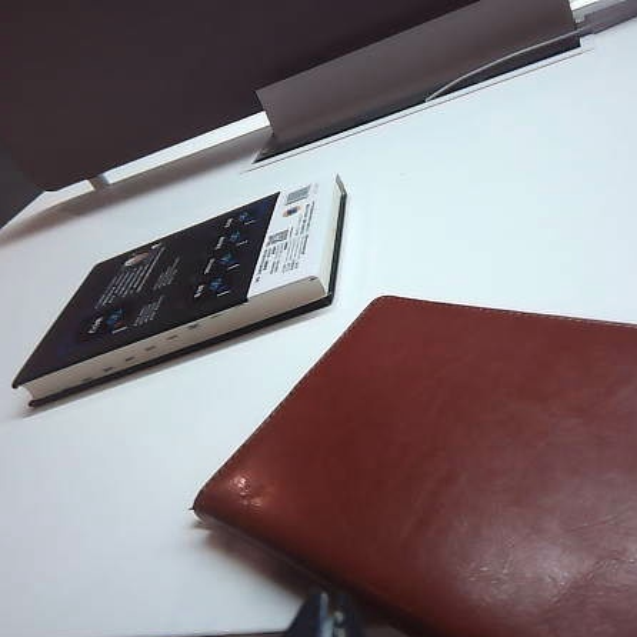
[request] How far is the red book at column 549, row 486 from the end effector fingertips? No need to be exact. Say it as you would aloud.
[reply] fourteen centimetres
